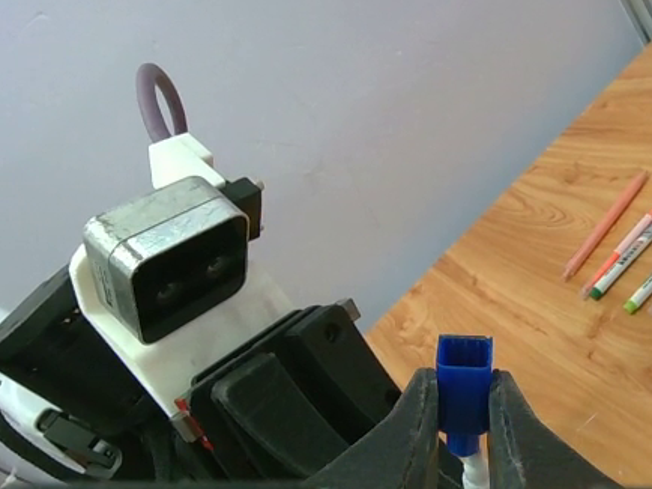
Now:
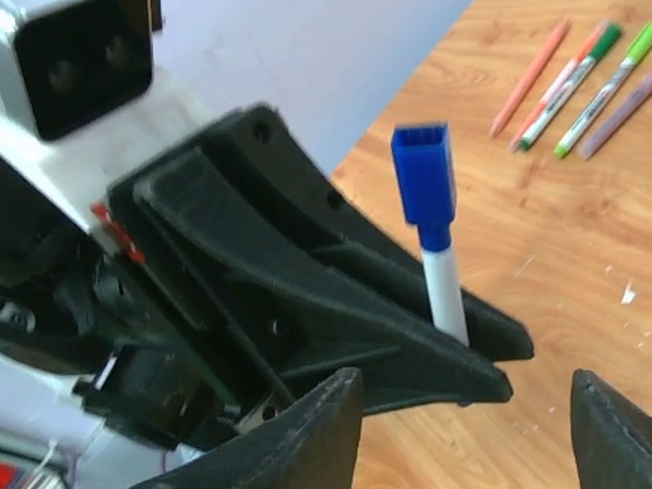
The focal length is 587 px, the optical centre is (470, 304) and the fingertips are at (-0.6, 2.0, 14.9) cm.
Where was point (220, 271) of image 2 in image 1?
[276, 464]
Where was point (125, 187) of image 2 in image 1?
[205, 388]
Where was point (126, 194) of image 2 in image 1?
[206, 394]
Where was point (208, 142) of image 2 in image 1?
[284, 341]
